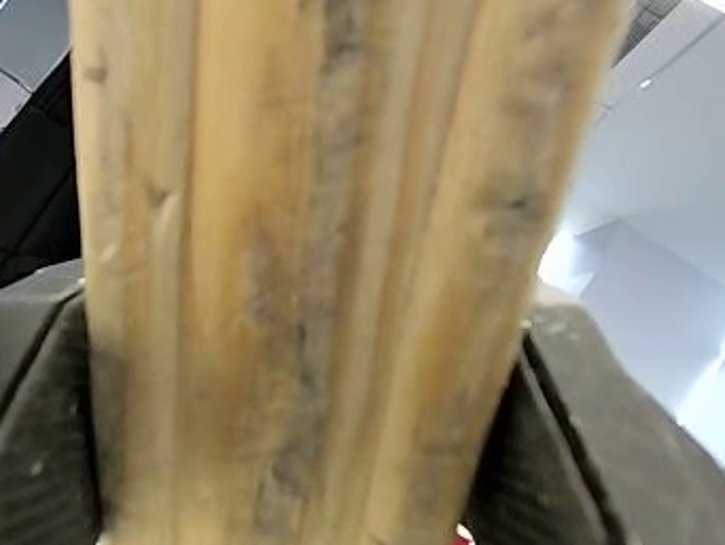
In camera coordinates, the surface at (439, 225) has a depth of 6 cm.
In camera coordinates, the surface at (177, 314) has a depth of 6 cm.
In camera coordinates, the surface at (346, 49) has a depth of 6 cm.
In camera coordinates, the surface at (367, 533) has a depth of 8 cm.
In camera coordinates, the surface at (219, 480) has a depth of 7 cm.
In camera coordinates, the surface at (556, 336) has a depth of 7 cm.
